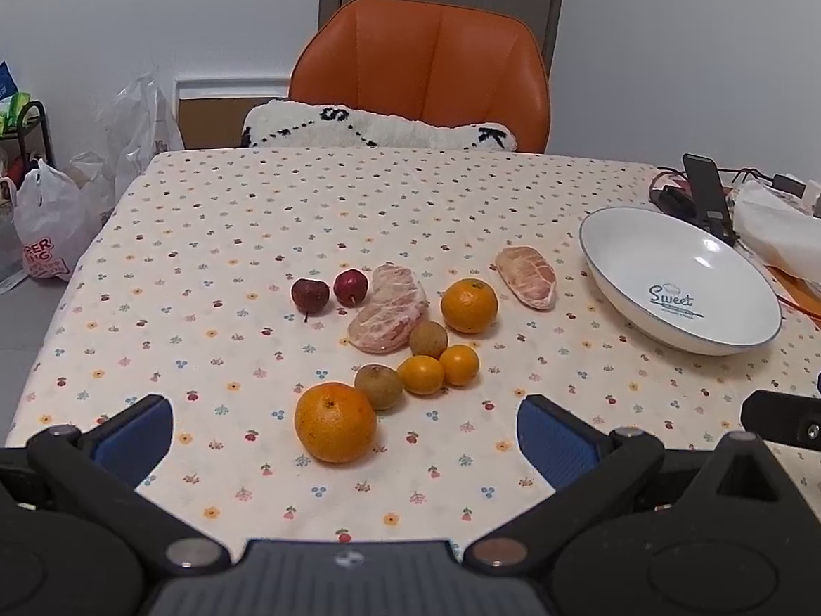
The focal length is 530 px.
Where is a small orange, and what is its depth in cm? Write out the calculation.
Pixel: (467, 304)
Endpoints: (441, 306), (498, 306)
Size in the image = 498 - 441 = 57 px
Real size ~ 3.9 cm
Distance from the camera = focal length * real size / size in the image = 530 * 3.9 / 57 = 36.3 cm
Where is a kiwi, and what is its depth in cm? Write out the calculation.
Pixel: (378, 381)
Endpoints: (363, 366), (395, 403)
Size in the image = sqrt((395 - 363)**2 + (403 - 366)**2) = 49 px
Real size ~ 2.8 cm
Distance from the camera = focal length * real size / size in the image = 530 * 2.8 / 49 = 30.3 cm
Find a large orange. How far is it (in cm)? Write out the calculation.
Pixel: (335, 419)
Endpoints: (294, 422), (376, 422)
Size in the image = 376 - 294 = 82 px
Real size ~ 4.1 cm
Distance from the camera = focal length * real size / size in the image = 530 * 4.1 / 82 = 26.5 cm
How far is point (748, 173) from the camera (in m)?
0.702
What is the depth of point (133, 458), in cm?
11.1
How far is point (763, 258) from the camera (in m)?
0.479
